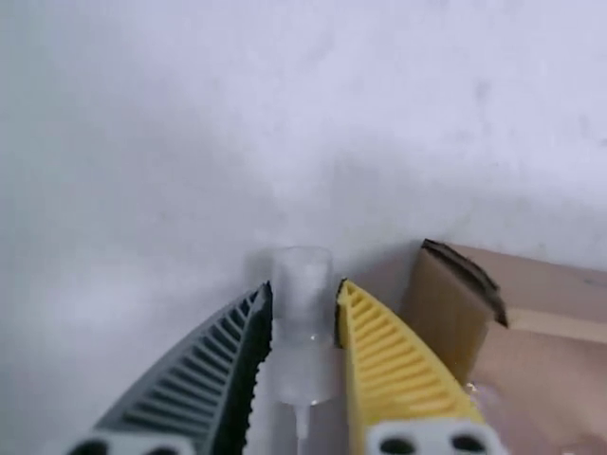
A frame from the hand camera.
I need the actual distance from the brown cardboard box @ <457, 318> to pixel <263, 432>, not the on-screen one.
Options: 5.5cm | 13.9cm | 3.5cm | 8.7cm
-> 8.7cm
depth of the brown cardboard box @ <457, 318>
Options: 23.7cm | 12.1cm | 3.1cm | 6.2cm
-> 12.1cm
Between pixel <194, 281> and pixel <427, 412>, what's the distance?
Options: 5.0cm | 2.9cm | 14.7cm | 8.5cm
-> 8.5cm
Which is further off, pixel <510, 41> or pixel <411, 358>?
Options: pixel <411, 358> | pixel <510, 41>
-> pixel <510, 41>
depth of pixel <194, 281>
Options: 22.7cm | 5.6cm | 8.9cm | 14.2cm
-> 14.2cm
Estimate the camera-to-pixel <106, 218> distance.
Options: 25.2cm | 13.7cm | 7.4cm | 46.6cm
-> 13.7cm
